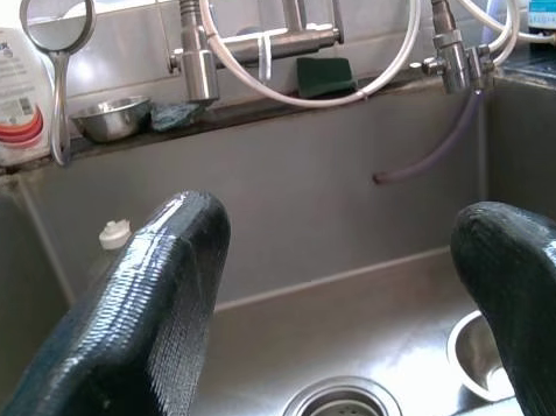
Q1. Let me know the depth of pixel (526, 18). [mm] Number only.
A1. 515

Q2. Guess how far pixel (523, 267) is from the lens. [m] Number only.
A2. 0.073

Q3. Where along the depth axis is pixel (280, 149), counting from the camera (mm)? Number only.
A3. 517

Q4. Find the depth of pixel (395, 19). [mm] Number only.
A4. 533

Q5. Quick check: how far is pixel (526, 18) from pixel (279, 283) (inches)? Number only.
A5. 17.1

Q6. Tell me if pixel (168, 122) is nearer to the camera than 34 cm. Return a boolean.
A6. false

